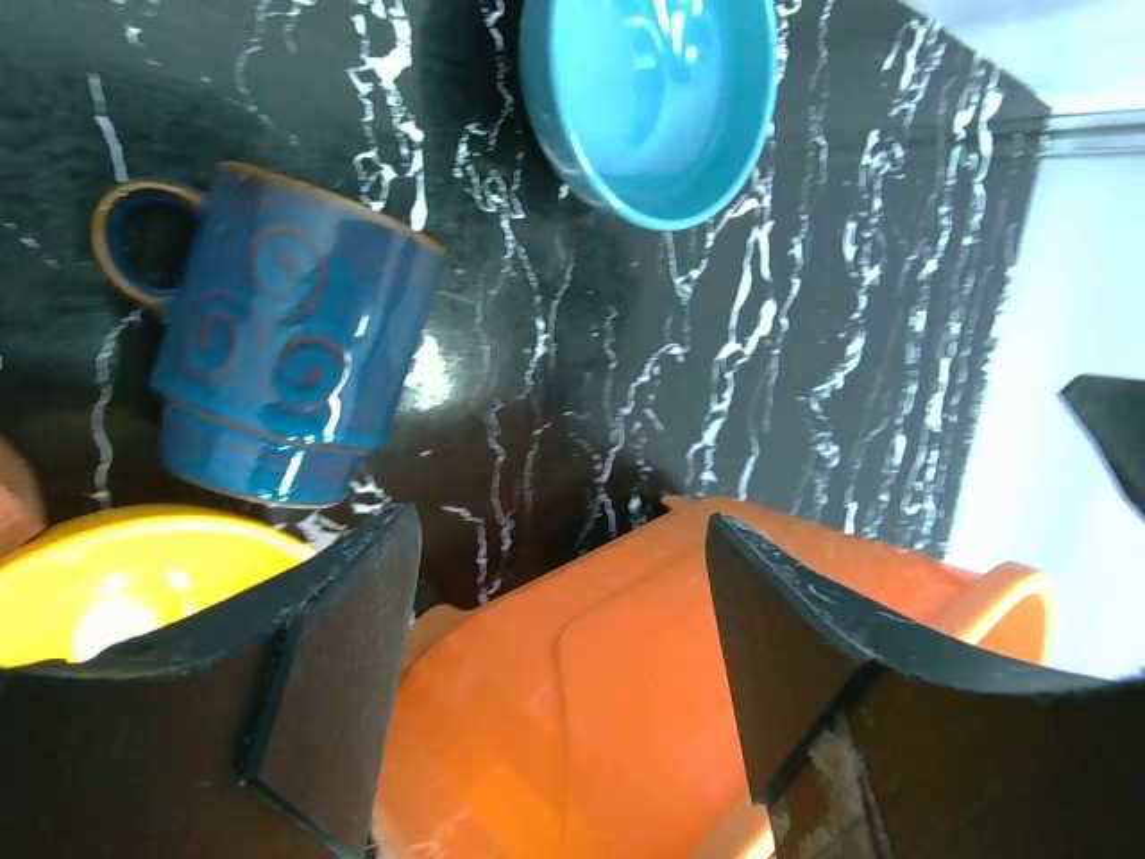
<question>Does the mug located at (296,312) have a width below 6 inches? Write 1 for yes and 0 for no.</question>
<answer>1</answer>
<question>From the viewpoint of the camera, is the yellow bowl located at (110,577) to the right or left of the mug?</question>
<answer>Left</answer>
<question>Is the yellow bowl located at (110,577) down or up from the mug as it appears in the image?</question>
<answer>Down</answer>
